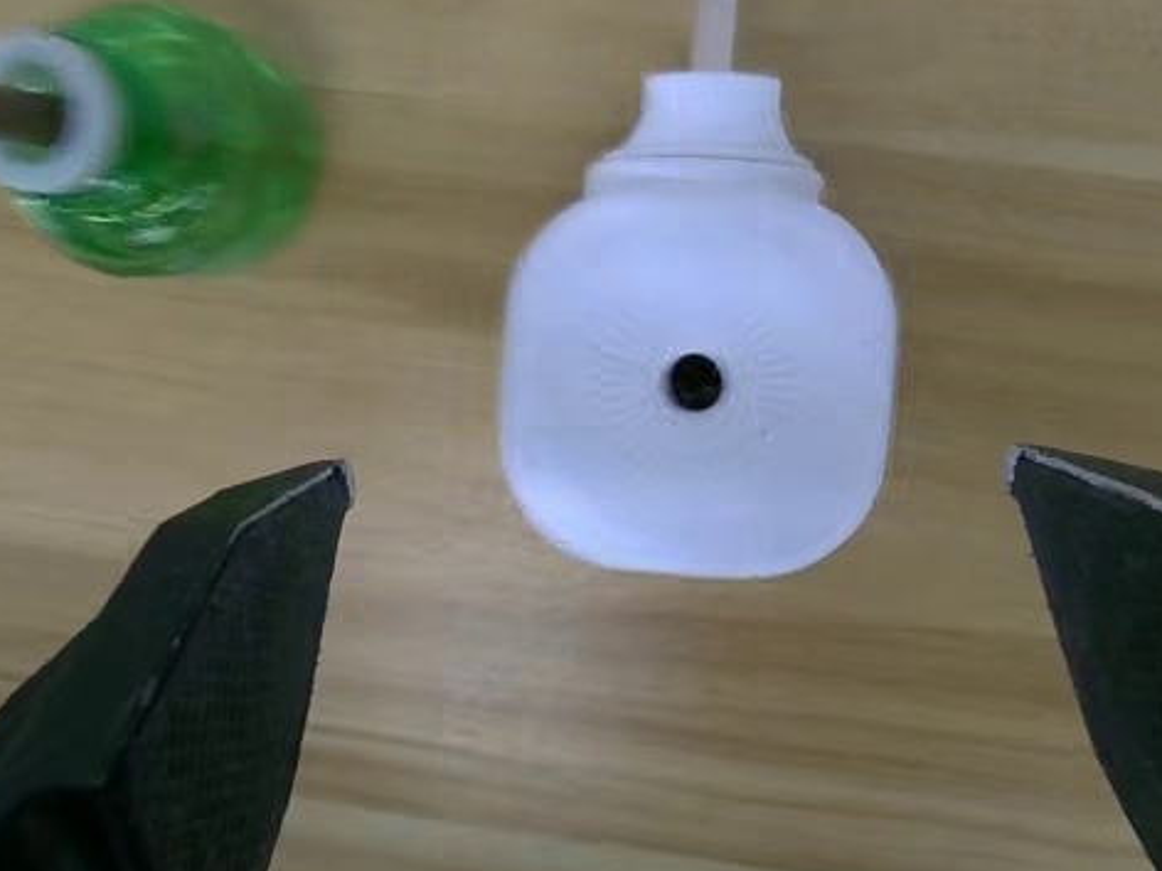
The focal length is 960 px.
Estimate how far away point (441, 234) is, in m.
0.166
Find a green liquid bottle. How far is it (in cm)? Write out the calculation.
Location: (183, 166)
Edges: (140, 3), (140, 274)
Span in pixels = 274 - 3 = 271 px
True span ≈ 3.9 cm
Depth = focal length · true span / span in pixels = 960 · 3.9 / 271 = 13.8 cm
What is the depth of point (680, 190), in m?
0.121
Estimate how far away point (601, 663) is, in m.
0.176
